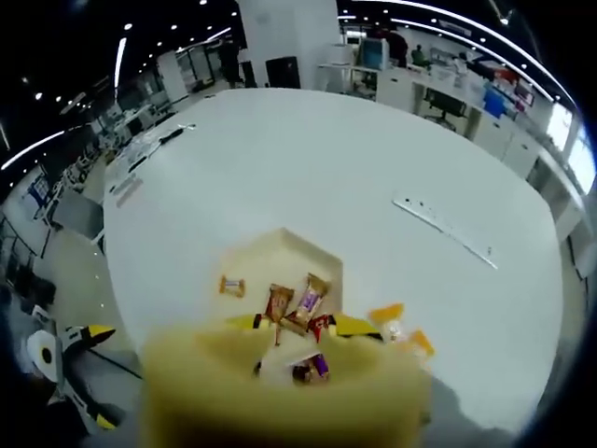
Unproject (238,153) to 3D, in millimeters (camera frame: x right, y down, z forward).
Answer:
(-170, -226, 539)

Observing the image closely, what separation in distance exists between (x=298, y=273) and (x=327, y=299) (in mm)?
60

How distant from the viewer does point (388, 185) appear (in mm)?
389

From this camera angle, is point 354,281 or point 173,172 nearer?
point 354,281

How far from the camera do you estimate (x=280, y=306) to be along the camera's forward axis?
0.252 metres

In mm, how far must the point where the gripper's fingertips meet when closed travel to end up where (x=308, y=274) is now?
148

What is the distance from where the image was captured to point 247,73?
2.528 m

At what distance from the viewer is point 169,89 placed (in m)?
3.818

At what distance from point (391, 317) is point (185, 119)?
1.361 metres

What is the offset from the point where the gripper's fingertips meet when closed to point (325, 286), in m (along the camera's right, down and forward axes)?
(0.031, 0.025, 0.140)

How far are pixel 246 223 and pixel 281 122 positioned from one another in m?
0.464

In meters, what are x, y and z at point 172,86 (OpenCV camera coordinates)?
(-3.705, -4.301, 3.842)

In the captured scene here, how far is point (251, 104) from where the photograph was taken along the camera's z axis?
86.0 centimetres

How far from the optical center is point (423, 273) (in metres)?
0.267

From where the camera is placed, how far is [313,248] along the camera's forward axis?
288 mm

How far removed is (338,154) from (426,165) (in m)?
0.248

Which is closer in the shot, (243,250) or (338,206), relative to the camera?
(243,250)

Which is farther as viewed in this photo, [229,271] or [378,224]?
[378,224]

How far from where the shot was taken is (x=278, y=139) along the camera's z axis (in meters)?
0.557

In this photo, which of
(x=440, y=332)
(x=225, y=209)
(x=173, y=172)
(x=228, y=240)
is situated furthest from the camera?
(x=173, y=172)

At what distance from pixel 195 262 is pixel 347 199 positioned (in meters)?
0.320

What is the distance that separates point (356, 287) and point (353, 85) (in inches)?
128.87

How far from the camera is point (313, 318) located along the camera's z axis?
0.246 m

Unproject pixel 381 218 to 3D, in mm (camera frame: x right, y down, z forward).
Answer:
(162, -19, 341)

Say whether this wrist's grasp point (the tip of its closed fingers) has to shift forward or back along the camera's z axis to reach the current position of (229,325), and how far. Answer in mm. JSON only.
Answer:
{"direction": "back", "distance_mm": 43}

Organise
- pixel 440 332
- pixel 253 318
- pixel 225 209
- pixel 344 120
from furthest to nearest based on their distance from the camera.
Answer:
pixel 344 120 → pixel 225 209 → pixel 440 332 → pixel 253 318

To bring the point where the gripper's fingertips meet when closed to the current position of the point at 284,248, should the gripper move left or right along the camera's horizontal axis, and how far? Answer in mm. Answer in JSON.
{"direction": "left", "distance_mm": 28}
